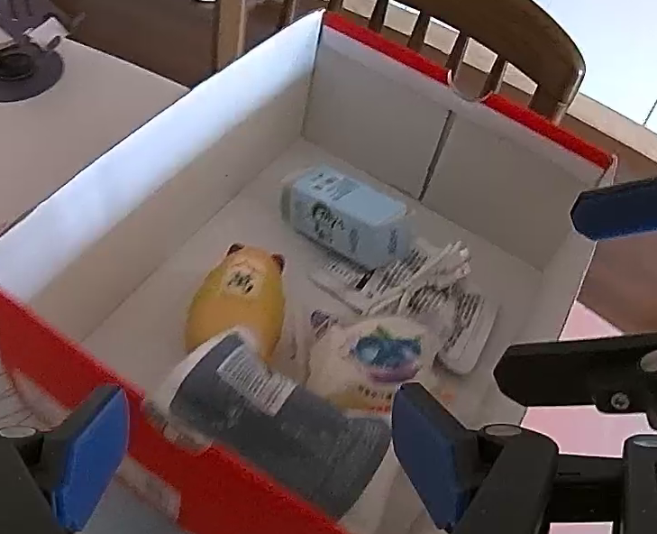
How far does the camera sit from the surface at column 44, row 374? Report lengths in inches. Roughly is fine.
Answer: 10in
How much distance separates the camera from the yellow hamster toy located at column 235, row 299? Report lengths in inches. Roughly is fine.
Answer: 13in
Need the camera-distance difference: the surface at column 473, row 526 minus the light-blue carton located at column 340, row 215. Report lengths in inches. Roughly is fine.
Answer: -12in
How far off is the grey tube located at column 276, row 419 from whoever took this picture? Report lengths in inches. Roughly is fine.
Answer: 11in
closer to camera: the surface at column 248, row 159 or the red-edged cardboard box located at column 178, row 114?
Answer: the red-edged cardboard box located at column 178, row 114
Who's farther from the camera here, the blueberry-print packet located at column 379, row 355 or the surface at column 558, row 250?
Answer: the surface at column 558, row 250
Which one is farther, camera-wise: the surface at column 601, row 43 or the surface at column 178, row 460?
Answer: the surface at column 601, row 43
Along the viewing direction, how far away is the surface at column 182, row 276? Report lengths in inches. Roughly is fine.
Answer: 15in
